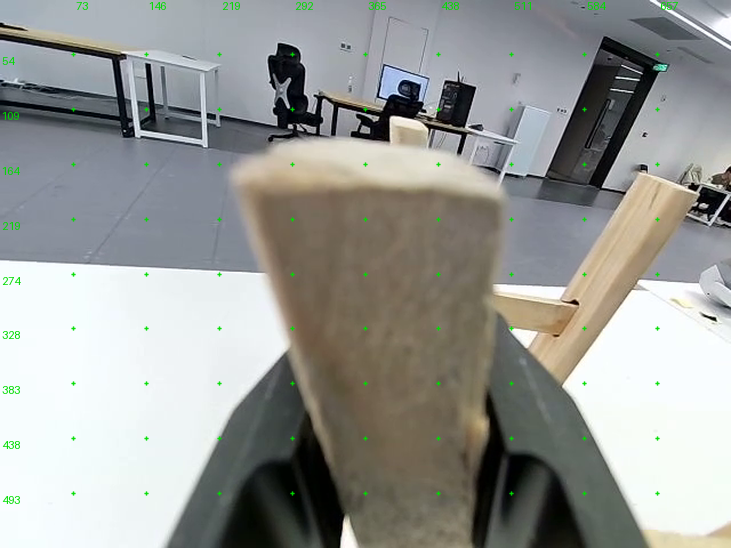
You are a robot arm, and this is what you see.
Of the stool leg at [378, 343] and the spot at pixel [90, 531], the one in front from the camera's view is the stool leg at [378, 343].
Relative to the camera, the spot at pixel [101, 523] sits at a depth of 21 centimetres.
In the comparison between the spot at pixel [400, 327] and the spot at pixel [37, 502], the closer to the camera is the spot at pixel [400, 327].
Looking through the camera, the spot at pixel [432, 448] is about 6 centimetres away.
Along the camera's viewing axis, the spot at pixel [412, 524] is 7 centimetres out.
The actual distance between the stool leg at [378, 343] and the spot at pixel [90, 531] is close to 26 centimetres.
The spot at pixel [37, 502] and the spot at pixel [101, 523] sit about 4 centimetres from each other.
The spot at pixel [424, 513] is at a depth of 7 centimetres.
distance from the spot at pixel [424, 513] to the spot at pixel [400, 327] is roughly 4 centimetres
